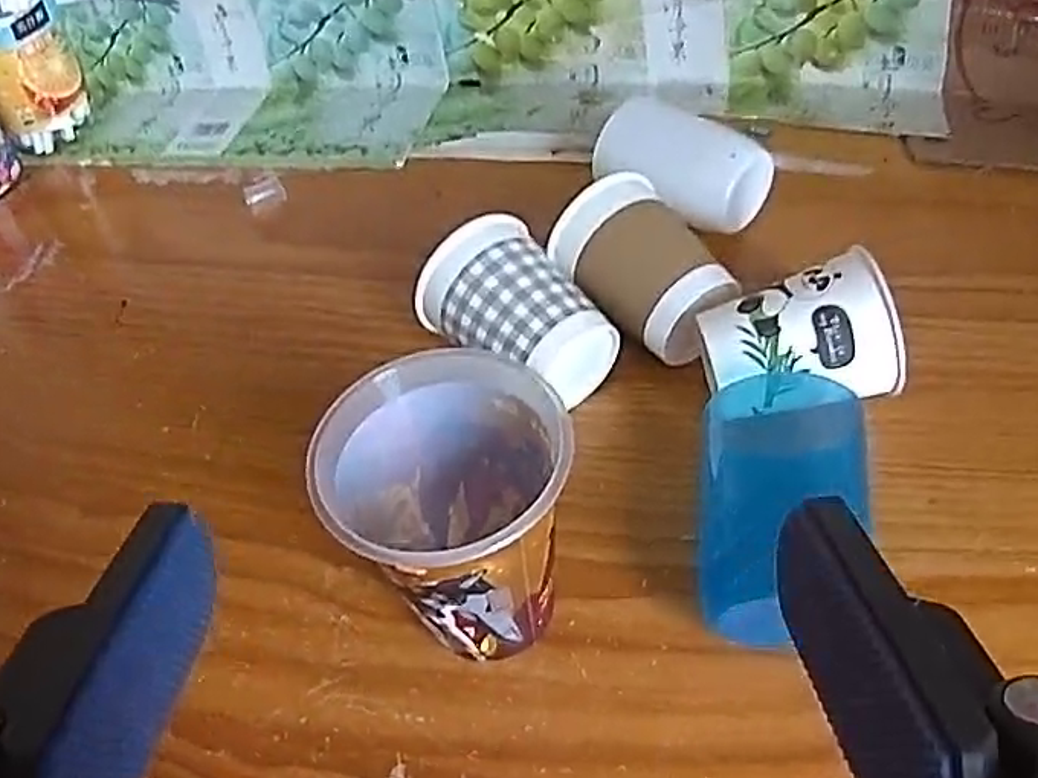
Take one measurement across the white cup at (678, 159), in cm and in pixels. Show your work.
Actual span: about 10.3 cm
Endpoints: (605, 123), (765, 203)
Apparent span = sqrt((765 - 605)^2 + (203 - 123)^2) = 179 px
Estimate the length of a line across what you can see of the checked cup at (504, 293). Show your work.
Actual span: about 10.3 cm
Endpoints: (435, 250), (614, 363)
Apparent span = sqrt((614 - 435)^2 + (363 - 250)^2) = 212 px
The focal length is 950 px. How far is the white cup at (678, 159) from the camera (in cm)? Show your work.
Depth = focal length * actual span / apparent span = 950 * 10.3 / 179 = 54.7 cm
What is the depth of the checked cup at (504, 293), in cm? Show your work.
Depth = focal length * actual span / apparent span = 950 * 10.3 / 212 = 46.2 cm
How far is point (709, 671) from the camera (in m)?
0.346
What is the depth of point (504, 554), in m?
0.292
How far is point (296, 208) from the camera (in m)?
0.626
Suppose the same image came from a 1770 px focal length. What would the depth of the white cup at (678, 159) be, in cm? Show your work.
Depth = focal length * actual span / apparent span = 1770 * 10.3 / 179 = 101.8 cm
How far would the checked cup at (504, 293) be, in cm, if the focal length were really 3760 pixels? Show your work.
Depth = focal length * actual span / apparent span = 3760 * 10.3 / 212 = 182.7 cm
